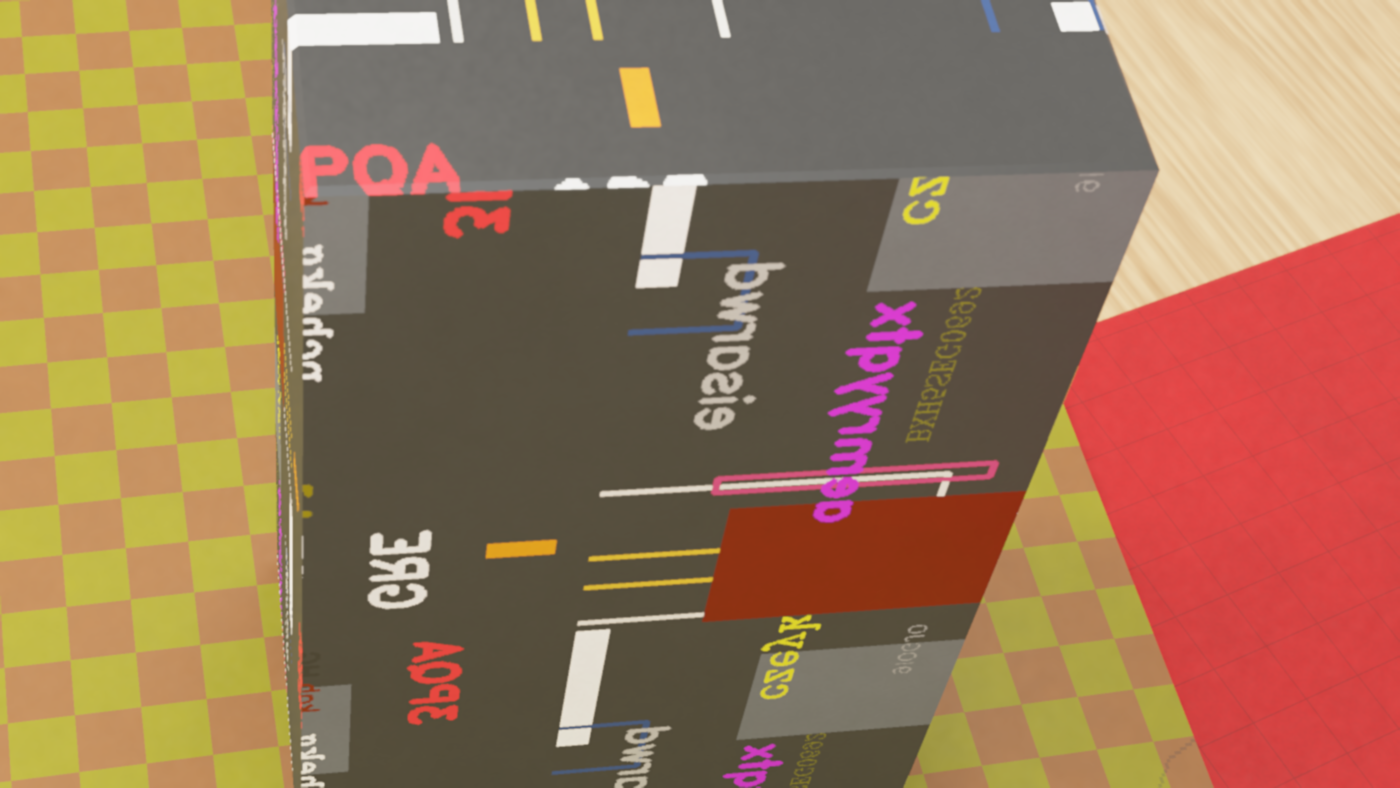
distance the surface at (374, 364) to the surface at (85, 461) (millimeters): 169
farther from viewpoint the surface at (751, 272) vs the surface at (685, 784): surface at (685, 784)
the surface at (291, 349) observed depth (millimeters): 307
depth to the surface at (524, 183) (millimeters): 257
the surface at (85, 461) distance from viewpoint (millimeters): 428
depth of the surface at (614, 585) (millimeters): 324
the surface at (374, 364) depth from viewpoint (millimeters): 277
